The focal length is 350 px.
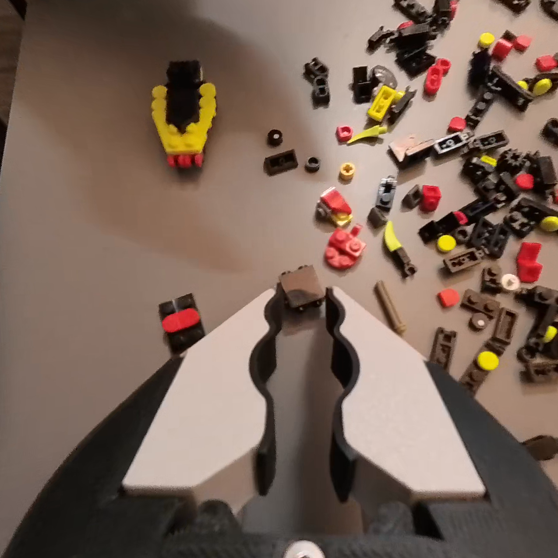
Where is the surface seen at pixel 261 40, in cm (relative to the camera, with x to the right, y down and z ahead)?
(-0.8, -13.6, 22.7)

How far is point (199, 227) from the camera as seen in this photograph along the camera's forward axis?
183 mm

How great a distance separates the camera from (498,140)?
18.7 centimetres

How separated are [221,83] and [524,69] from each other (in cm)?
17.3

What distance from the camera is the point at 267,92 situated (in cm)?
21.3

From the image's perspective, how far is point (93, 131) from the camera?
0.686ft

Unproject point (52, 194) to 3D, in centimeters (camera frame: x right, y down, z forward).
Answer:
(-11.3, -4.0, 19.6)

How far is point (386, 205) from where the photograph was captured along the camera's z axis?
0.177 metres

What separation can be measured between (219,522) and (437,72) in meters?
0.236

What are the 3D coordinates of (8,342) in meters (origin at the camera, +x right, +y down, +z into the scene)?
(-0.120, 0.031, 0.167)

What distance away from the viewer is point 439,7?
21.8 centimetres

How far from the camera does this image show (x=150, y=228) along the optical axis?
0.606 feet

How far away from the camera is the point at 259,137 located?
0.201m

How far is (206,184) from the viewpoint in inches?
7.57

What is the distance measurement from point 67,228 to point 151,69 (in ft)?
0.343
